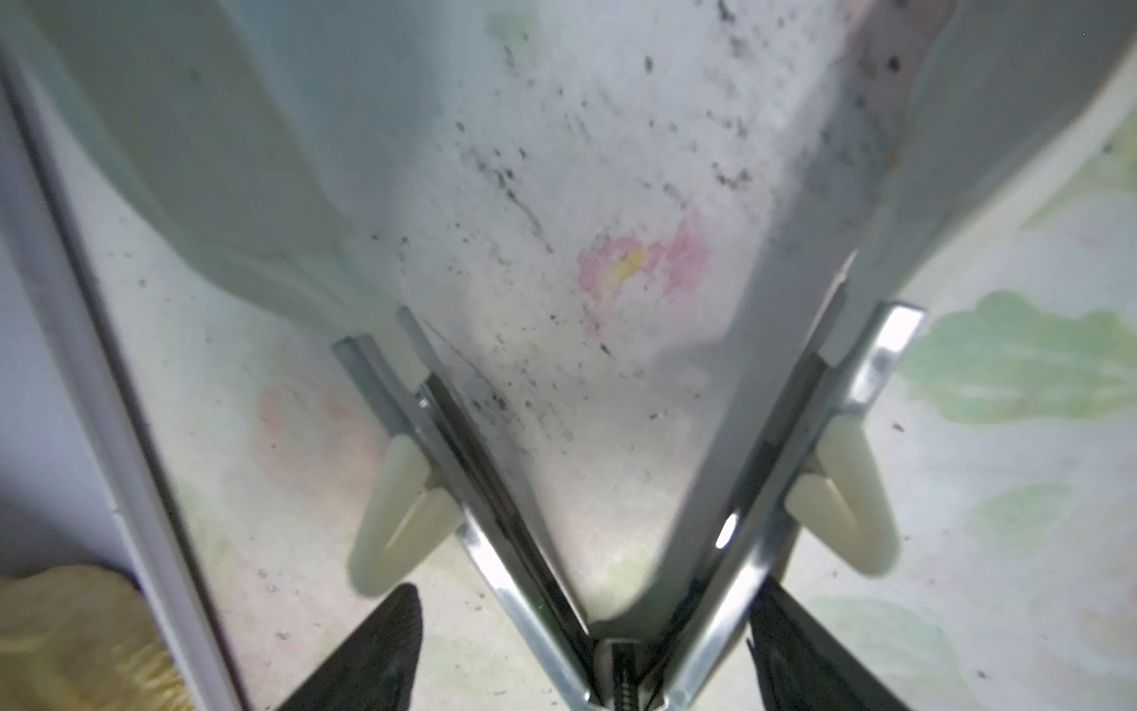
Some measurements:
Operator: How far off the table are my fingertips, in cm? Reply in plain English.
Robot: I'd estimate 1.8 cm.
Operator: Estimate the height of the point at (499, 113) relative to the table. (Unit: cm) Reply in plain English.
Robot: Its height is 0.0 cm.
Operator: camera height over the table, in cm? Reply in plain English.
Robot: The camera is at 8.8 cm.
